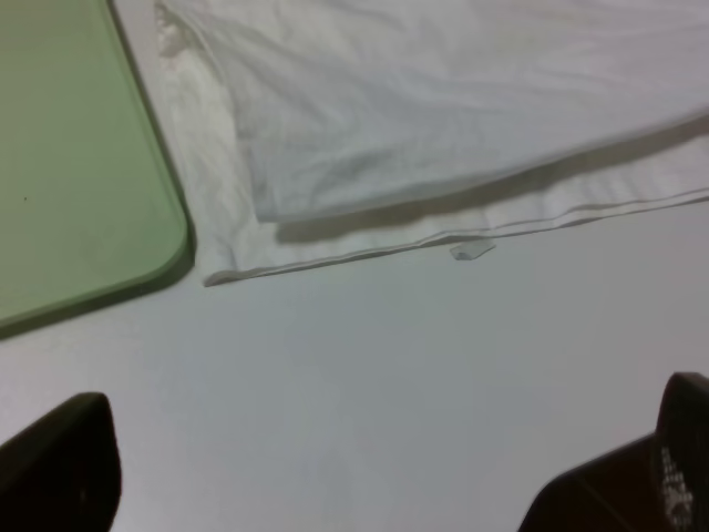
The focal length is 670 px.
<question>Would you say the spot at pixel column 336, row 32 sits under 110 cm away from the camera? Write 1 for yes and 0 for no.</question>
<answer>1</answer>
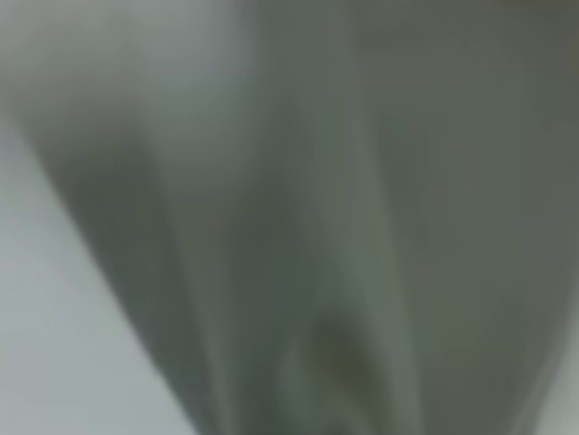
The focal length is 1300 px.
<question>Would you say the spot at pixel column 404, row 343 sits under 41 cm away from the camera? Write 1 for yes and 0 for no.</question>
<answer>1</answer>
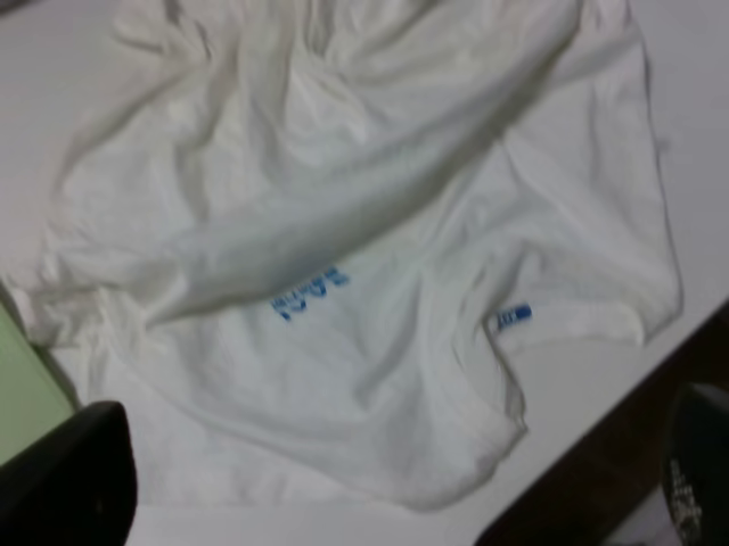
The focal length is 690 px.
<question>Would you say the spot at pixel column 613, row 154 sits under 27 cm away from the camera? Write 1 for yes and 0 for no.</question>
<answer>0</answer>
